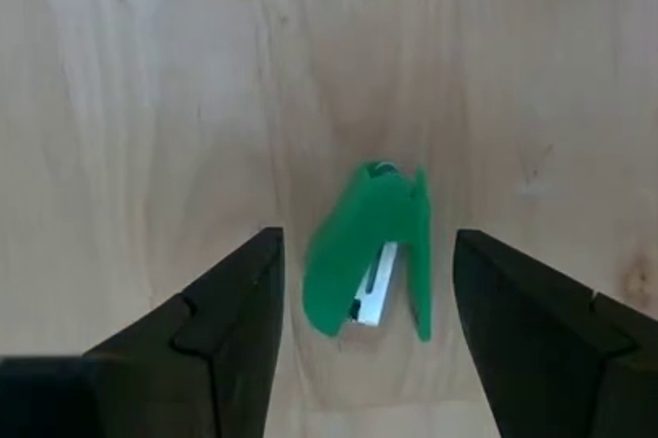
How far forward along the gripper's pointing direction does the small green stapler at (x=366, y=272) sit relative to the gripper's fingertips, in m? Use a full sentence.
Projected onto the approach axis, the distance from the fingertips to the small green stapler at (x=366, y=272) comes to 0.006 m.
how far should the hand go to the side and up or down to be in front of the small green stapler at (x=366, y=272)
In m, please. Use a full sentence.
To line the gripper up with the small green stapler at (x=366, y=272), it should move 0.001 m to the right and 0.011 m down.
